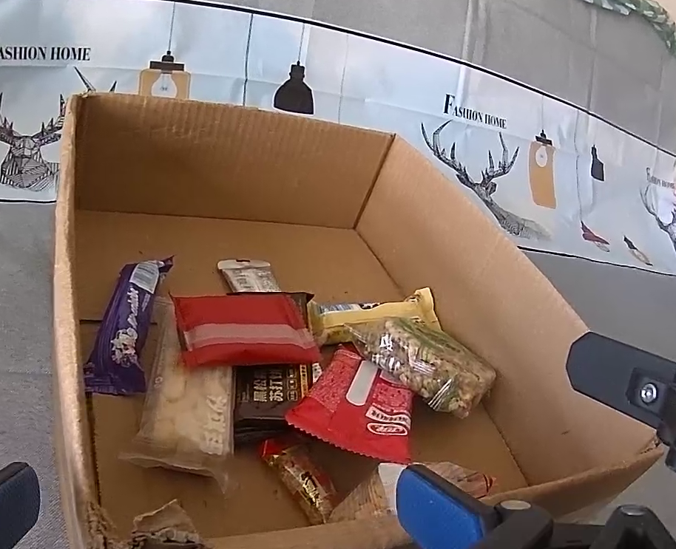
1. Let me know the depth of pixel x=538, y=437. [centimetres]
33.5 centimetres
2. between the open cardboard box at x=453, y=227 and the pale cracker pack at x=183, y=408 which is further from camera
the open cardboard box
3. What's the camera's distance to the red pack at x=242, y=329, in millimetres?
306 millimetres
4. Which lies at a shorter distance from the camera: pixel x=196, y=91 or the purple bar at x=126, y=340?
the purple bar at x=126, y=340
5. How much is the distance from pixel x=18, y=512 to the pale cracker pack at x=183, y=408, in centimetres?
16.3 centimetres
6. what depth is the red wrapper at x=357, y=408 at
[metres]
0.291 metres
